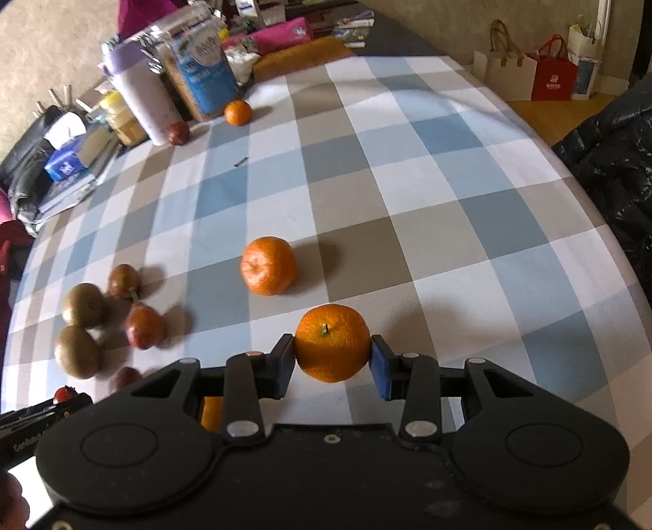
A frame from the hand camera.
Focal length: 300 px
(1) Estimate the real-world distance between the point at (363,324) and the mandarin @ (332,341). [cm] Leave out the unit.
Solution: 1.9
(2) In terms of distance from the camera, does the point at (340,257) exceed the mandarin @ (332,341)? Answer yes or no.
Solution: yes
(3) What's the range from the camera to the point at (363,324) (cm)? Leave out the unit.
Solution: 13.6
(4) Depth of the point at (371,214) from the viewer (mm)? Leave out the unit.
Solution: 257
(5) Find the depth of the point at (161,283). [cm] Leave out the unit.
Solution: 26.6
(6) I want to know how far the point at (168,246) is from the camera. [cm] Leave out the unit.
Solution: 29.0
